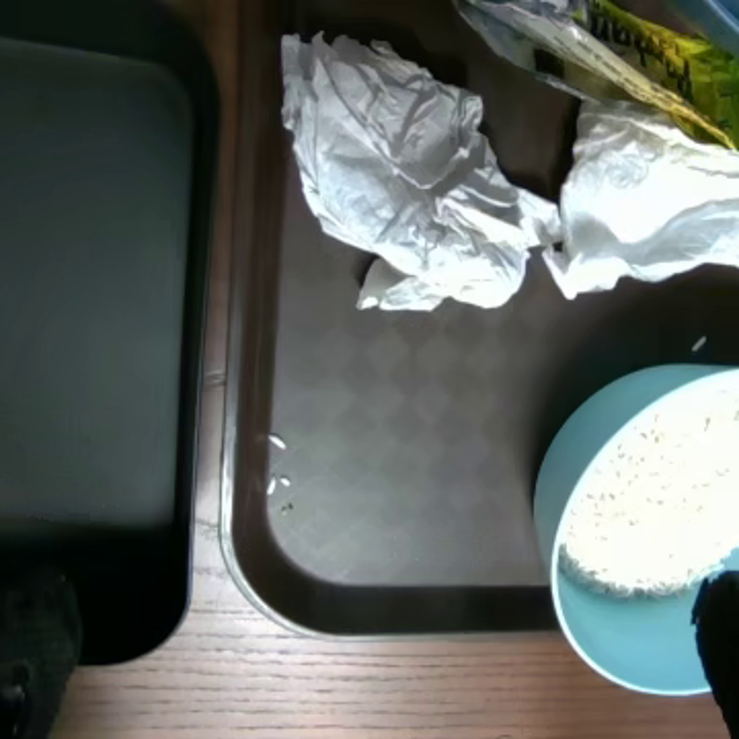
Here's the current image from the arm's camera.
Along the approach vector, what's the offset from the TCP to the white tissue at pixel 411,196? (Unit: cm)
11.8 cm.
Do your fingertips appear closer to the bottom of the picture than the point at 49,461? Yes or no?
Yes.
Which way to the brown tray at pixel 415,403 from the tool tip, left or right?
Right.
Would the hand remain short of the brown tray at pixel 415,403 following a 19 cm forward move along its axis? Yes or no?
No.
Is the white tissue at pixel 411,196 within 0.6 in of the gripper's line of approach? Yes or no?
No.
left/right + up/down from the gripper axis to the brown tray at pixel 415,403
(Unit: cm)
Right by 1.1 cm; down by 4.1 cm.
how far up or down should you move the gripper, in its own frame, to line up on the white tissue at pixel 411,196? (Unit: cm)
Up by 3.4 cm.
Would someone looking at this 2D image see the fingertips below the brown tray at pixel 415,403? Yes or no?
Yes.
